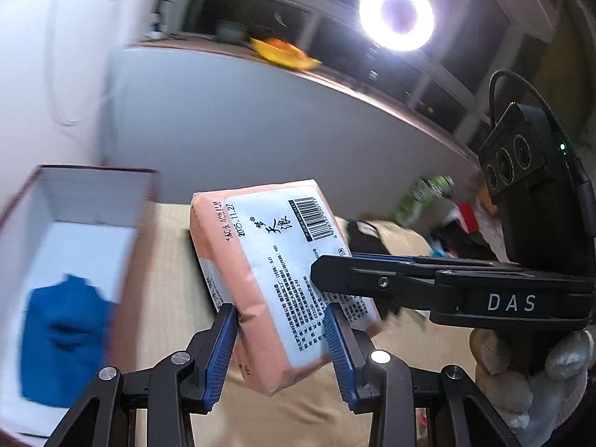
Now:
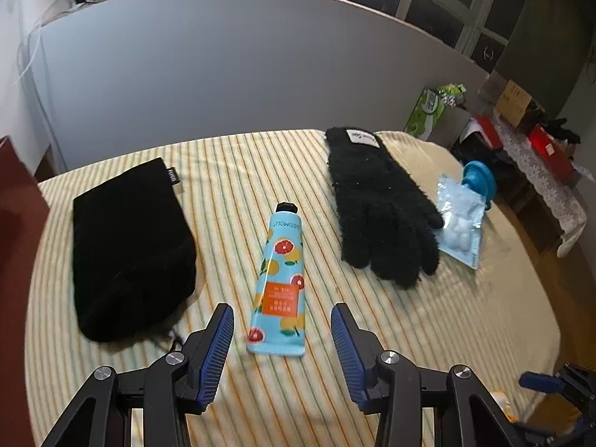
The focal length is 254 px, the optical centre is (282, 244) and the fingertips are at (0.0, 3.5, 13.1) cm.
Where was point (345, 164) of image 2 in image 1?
[356, 247]
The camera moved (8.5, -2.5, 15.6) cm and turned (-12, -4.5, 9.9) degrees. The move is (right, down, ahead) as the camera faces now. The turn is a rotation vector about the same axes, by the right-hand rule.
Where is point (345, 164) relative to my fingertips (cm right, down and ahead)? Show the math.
Same point in image 1: (356, 247)
Lens distortion: small
Without the rotation = (356, 247) rotated by (12, 4.5, -9.9) degrees = (375, 177)
Disparity in x = 375 - 345 = 30 px
Pixels from centre = 375 - 282 = 93 px
Depth = (focal length * move right - pixels from centre * move ahead) / disparity = (254 * 8.5 - 93 * 15.6) / 30 = (2159 - 1450.8) / 30 = 708.2 / 30 = 23.6 cm
Right of the camera ≈ 6.2 cm
Down from the camera ≈ -7.9 cm
Offset = (right, down, depth) - fingertips = (6.2, -7.9, 23.6) - (0.0, 3.5, 13.1) = (6.2, -11.4, 10.5) cm
Between the fingers? no
